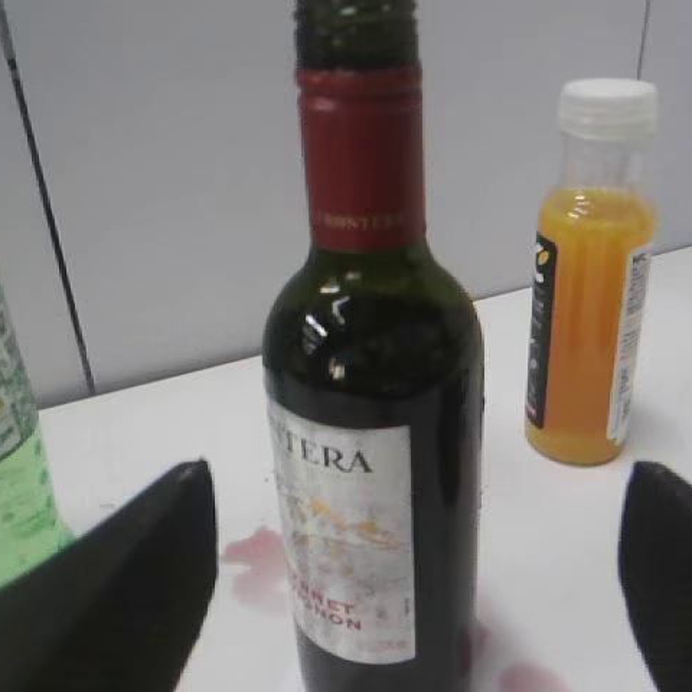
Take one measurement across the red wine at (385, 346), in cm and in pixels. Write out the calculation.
Actual size ≈ 6.2 cm
Edges: (263, 346), (482, 346)
Size in the image = 482 - 263 = 219 px
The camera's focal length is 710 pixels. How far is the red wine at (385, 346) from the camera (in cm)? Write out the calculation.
Distance = focal length × actual size / size in the image = 710 × 6.2 / 219 = 20.1 cm
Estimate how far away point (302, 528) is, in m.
0.214
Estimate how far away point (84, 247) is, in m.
0.417
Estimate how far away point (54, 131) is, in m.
0.378
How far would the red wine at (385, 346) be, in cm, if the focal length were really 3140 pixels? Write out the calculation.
Distance = focal length × actual size / size in the image = 3140 × 6.2 / 219 = 88.9 cm
